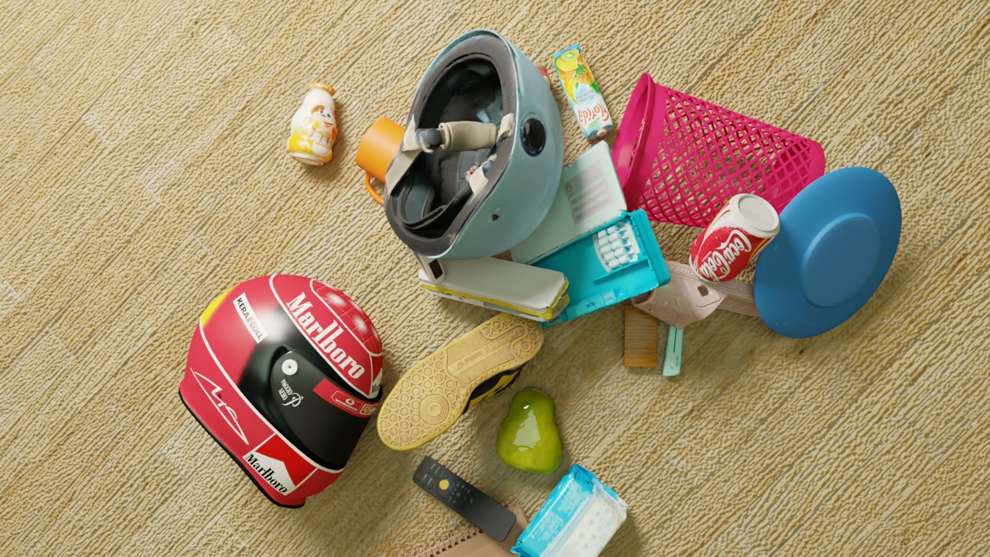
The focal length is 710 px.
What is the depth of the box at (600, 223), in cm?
87.8
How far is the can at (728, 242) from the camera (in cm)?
82.1
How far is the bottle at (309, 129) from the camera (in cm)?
98.8
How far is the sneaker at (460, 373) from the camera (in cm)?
90.2
